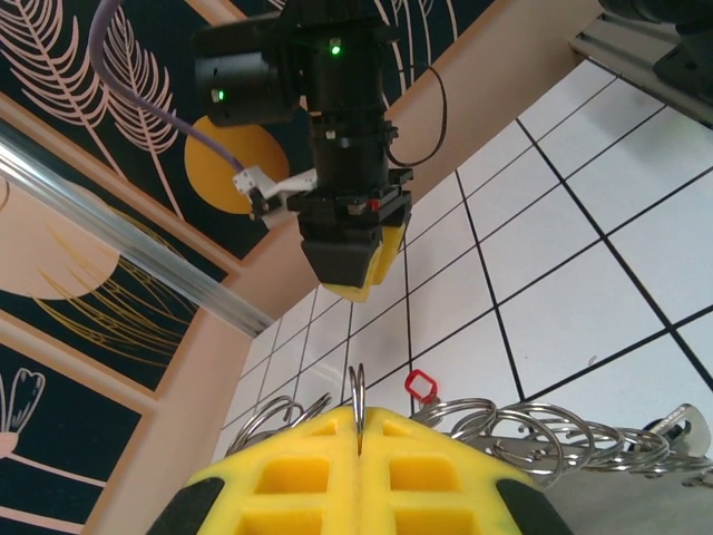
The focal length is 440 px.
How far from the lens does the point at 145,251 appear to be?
2.690ft

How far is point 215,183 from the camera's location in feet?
2.477

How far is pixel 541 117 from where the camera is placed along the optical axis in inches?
20.30

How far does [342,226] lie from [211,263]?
0.598m

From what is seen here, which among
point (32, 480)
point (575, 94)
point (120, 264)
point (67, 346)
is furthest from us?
point (120, 264)

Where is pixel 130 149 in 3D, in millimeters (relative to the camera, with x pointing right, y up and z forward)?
(-375, 201, 733)

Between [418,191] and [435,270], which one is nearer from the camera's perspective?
[435,270]

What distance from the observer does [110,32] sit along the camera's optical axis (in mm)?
622

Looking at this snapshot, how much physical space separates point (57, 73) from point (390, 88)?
0.511 metres

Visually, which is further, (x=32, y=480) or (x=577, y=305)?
(x=32, y=480)

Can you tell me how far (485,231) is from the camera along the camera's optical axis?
0.463 metres

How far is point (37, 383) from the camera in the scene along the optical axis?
59.2 cm

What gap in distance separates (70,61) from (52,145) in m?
0.153

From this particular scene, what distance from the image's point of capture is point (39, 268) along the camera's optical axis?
0.687 metres

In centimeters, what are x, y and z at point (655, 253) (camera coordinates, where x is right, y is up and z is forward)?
(20.0, 1.1, 29.0)

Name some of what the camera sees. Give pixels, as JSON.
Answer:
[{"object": "thin hoop", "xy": [358, 385]}]

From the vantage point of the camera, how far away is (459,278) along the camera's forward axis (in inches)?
17.61

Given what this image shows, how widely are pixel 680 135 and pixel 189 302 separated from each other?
2.591 feet
